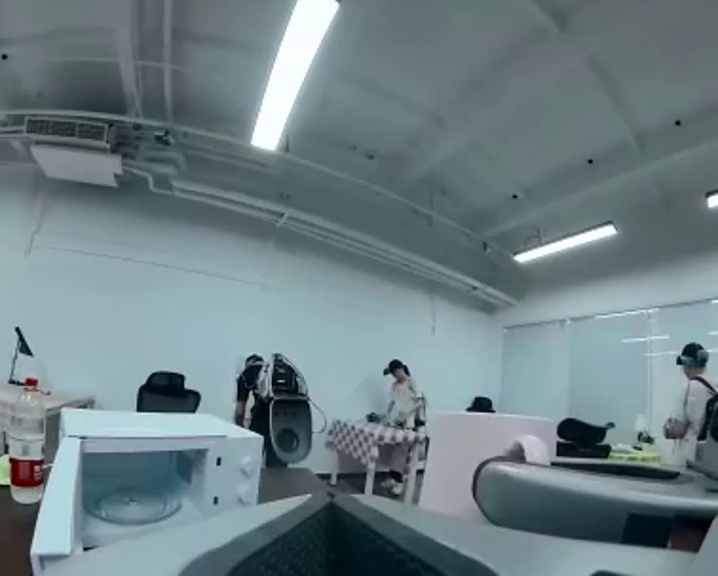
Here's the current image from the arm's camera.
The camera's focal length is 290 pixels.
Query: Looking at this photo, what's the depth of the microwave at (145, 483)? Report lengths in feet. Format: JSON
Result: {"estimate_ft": 1.8}
